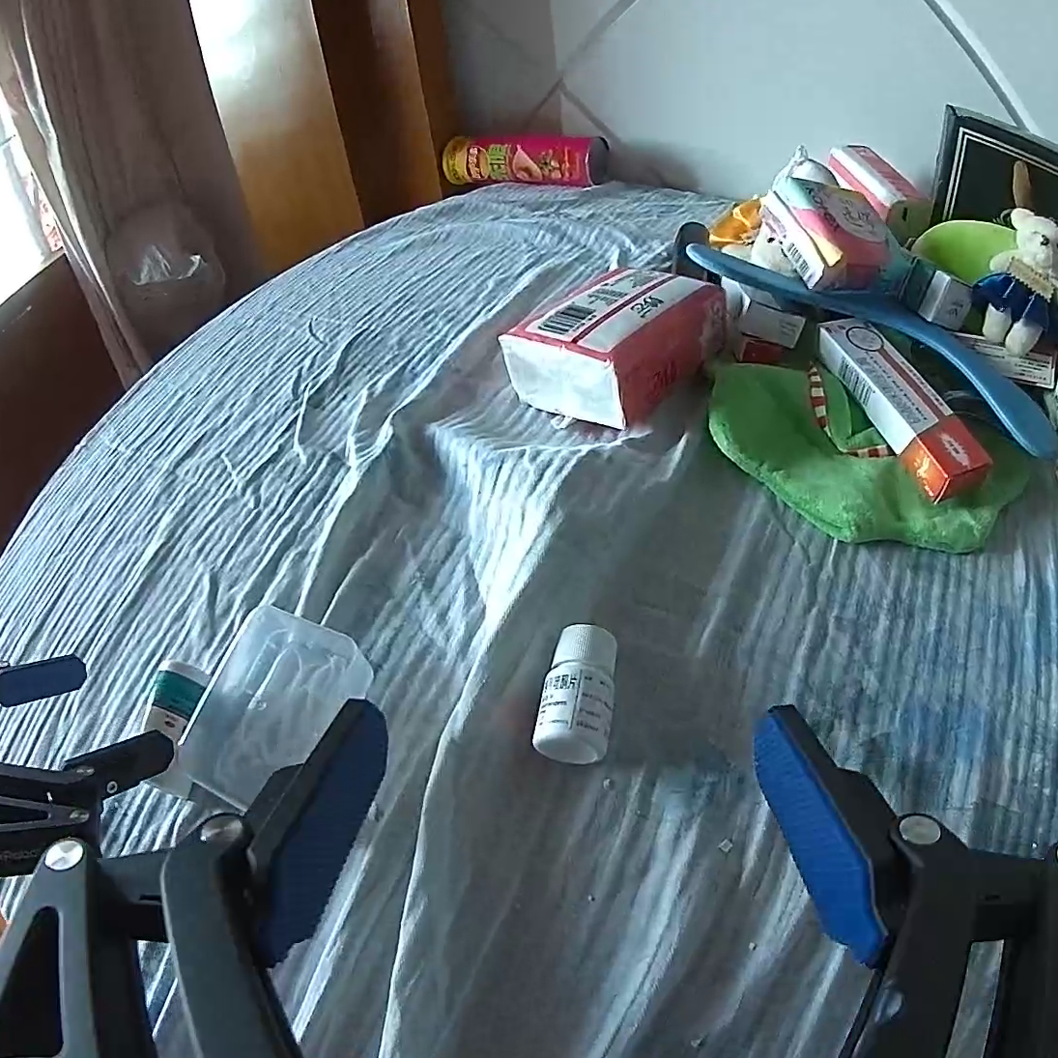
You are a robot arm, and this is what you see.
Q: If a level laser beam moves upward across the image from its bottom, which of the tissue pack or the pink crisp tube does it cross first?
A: the tissue pack
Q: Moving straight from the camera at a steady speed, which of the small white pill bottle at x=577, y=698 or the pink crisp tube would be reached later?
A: the pink crisp tube
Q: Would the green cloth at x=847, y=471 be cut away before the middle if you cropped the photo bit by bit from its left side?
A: no
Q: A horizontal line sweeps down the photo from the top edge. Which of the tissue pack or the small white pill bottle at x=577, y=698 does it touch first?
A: the tissue pack
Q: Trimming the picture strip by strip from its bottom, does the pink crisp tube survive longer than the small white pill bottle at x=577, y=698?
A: yes
